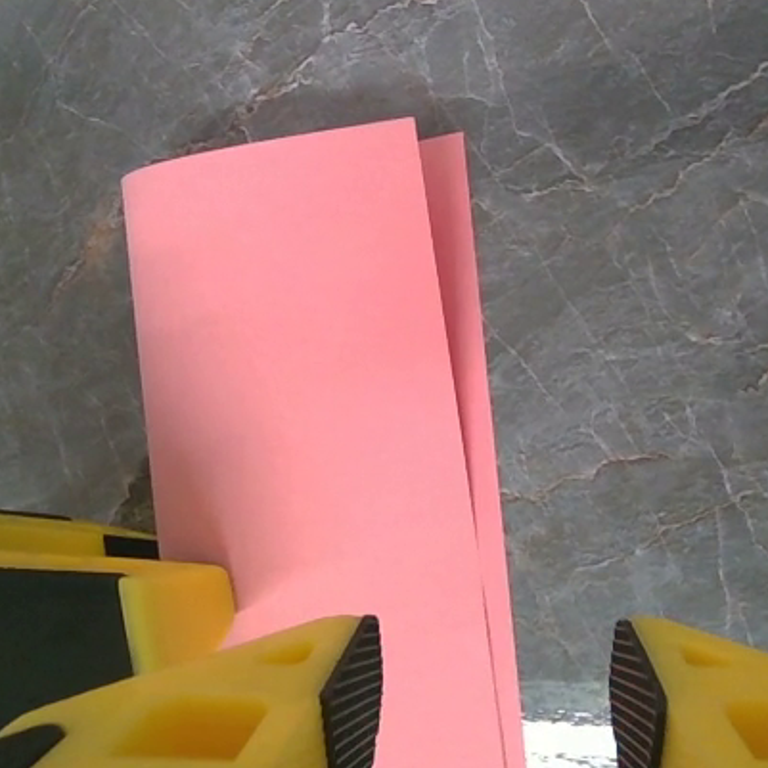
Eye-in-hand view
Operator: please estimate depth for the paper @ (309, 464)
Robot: 18.3 cm.
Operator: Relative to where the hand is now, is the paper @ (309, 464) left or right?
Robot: Left.
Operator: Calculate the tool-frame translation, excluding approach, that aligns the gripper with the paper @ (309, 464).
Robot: 4.6 cm to the left; 2.9 cm down.
